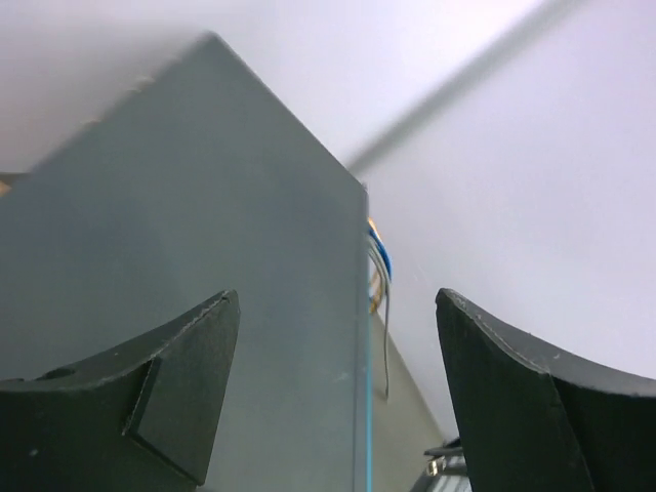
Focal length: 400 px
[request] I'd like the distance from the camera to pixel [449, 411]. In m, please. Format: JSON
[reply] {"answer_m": 0.967}
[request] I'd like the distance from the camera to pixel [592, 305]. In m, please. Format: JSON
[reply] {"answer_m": 0.782}
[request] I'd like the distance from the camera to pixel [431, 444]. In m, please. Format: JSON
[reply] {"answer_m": 0.886}
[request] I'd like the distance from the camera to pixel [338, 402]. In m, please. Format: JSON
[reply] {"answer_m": 0.308}
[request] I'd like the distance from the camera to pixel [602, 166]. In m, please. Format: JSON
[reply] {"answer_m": 0.764}
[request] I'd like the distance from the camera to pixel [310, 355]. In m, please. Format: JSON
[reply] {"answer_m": 0.310}
